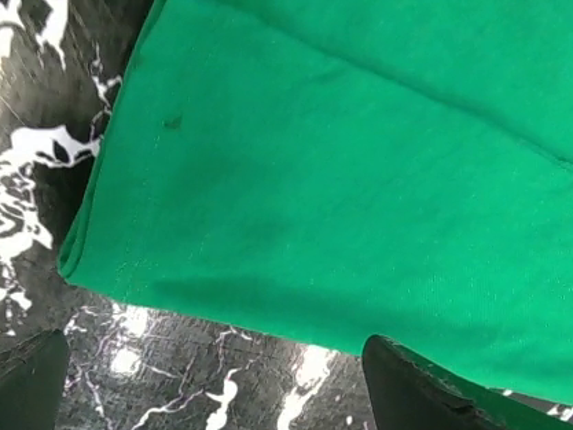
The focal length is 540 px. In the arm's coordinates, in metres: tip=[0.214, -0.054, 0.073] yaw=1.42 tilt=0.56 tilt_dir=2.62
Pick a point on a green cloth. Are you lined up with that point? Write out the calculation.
Green cloth: at (399, 143)
Going straight down, the gripper lands at: (183, 282)
Error right in the image ≈ 0.083 m
Error up in the image ≈ 0.050 m
Image right, in the arm's axes = (cos(yaw), sin(yaw)) = (cos(1.42), sin(1.42)) = (0.150, 0.989)
Image up, in the arm's axes = (-sin(yaw), cos(yaw)) = (-0.989, 0.150)
Move = error right * image right + error up * image up = 0.083 * (0.150, 0.989) + 0.050 * (-0.989, 0.150) = (-0.037, 0.090) m
Target = tip + move = (0.214, -0.054) + (-0.037, 0.090) = (0.177, 0.036) m
Distance to move = sqrt((-0.037)^2 + 0.090^2) = 0.097 m
Lined up (within 0.02 m)? 0.097 >= 0.02, so no
